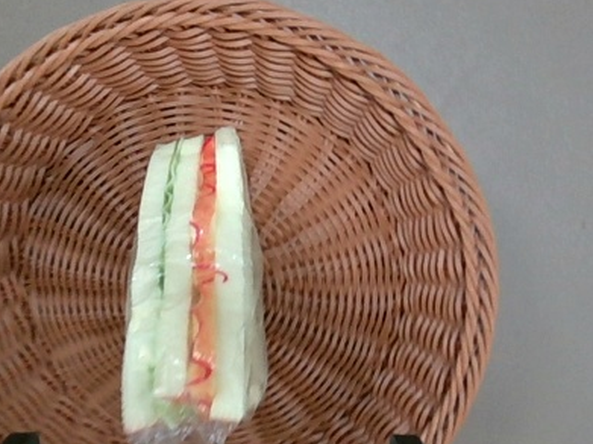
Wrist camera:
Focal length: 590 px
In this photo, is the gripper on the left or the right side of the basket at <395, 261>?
left
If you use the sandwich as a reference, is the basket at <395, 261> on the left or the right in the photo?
right
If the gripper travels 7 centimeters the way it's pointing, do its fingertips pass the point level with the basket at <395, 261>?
no
